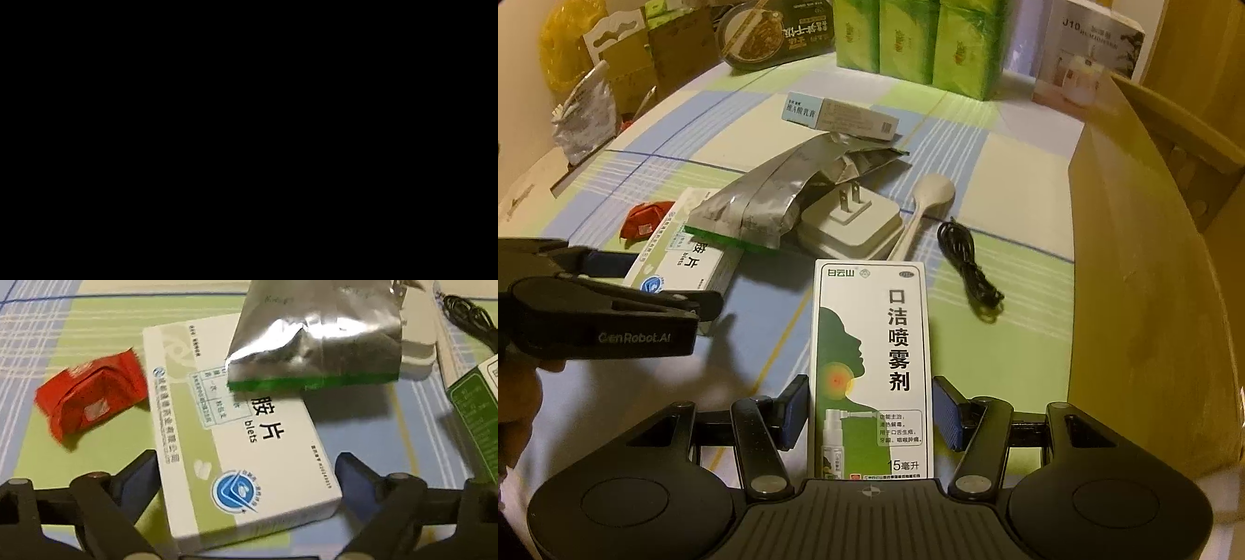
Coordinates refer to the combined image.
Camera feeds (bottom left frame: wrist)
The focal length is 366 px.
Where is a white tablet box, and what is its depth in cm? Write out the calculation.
Position in the image: (237, 430)
Opposite edges: (154, 445), (305, 406)
Size in the image = √((305 − 154)² + (445 − 406)²) = 156 px
True size ≈ 7.0 cm
Distance = focal length × true size / size in the image = 366 × 7.0 / 156 = 16.4 cm
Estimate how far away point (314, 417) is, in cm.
19.4
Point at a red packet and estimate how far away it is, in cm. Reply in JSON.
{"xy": [93, 396], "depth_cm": 18.0}
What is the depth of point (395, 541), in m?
0.07
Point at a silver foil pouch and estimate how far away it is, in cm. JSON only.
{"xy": [320, 313], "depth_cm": 16.6}
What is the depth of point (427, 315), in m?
0.21
